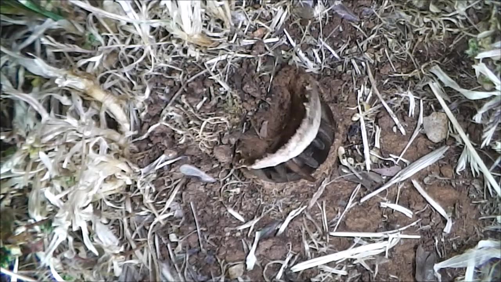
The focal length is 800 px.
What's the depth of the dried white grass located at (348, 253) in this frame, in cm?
24.8 centimeters
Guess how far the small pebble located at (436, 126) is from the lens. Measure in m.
0.249 meters
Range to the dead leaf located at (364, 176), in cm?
24.9 centimeters
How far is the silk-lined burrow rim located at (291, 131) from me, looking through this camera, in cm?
24.5 centimeters
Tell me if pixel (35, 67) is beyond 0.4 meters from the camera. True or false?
false
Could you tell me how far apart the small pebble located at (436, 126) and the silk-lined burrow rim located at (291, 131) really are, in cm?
4.5 centimeters
